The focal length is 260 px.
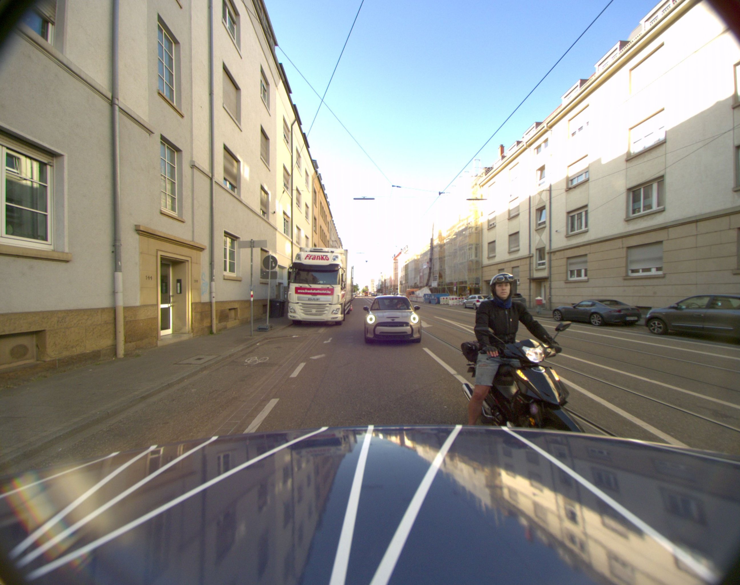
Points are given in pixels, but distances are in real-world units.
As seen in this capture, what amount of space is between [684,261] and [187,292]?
20.2 m

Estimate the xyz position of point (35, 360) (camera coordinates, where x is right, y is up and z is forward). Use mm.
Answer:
(-5492, -1054, 4249)

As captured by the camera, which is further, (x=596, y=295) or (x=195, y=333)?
(x=596, y=295)

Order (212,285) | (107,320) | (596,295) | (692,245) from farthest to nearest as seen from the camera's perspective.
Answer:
(596,295)
(692,245)
(212,285)
(107,320)

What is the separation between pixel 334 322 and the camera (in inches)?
455

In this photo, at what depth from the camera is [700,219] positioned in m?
11.2

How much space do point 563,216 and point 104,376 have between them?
80.6 feet

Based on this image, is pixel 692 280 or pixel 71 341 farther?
pixel 692 280

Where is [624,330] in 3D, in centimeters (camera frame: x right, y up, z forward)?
(1104, -154, 1133)

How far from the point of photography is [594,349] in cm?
752

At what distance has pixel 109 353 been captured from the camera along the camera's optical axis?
542 centimetres

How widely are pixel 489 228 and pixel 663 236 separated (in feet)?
57.1

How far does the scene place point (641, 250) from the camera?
1380 centimetres

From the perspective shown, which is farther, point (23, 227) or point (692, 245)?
point (692, 245)

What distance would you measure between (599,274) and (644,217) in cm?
375

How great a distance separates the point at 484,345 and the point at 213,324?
961 centimetres

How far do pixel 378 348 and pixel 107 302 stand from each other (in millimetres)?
6357

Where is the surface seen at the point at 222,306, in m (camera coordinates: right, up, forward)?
(-5.66, -0.43, 9.88)

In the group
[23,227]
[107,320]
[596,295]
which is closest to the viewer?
[23,227]

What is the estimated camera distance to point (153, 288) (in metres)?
6.62

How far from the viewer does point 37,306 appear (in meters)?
4.25

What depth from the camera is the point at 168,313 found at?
306 inches

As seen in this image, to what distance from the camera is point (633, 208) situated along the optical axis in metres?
14.3
